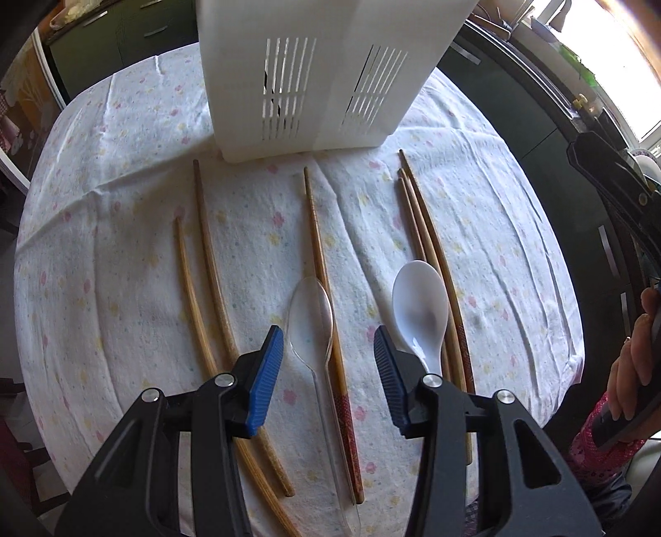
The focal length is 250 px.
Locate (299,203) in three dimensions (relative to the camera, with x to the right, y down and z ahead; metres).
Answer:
(-0.019, -0.044, 0.161)

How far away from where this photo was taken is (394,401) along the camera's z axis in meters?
0.078

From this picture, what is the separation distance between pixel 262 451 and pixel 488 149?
363 mm

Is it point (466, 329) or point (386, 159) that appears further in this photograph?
point (386, 159)

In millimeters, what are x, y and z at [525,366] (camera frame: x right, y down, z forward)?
(179, 87, 167)

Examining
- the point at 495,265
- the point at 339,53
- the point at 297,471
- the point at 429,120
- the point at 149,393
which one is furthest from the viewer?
the point at 429,120

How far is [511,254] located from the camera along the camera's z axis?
0.196 metres

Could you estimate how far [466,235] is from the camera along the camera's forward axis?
0.618 feet

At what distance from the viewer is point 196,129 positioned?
0.539 ft

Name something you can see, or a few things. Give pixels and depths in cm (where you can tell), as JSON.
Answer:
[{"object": "cloth-covered table", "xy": [103, 207]}, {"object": "white slotted utensil holder", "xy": [314, 79], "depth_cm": 10.9}, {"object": "clear plastic spoon", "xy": [310, 318]}, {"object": "white spoon", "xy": [422, 310], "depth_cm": 15.1}]

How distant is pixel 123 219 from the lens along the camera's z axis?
13.2 cm

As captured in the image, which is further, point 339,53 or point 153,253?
point 153,253

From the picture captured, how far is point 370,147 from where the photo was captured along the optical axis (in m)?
0.190

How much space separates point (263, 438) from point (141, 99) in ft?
1.051

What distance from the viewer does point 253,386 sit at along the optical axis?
75mm

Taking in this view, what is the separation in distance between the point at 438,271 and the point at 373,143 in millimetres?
113

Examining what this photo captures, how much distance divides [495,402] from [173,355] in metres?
0.154

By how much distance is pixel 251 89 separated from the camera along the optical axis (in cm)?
10.5
